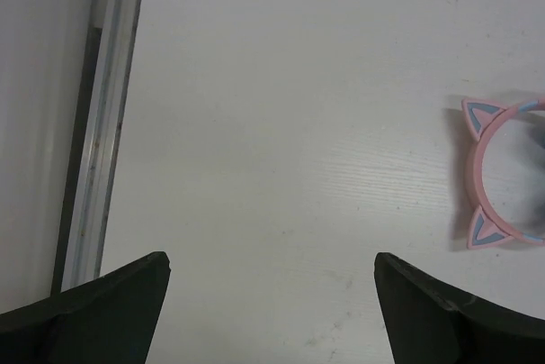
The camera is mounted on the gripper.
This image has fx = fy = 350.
quick check: the headband at (477, 172) left or right of the tool tip
Tell me briefly.
=> Right, judging by the image.
Along the approach direction, how far must the gripper still advance to reach the headband at (477, 172)? Tell me briefly.
=> 0.214 m in the pointing direction.
The metal rail at (100, 135): still ahead of the fingertips after they advance 0.5 m in the direction they face? (yes/no)
=> no
Where's the metal rail at (100, 135) relative to the claw, left or right? Tell me briefly.
=> Left, judging by the image.
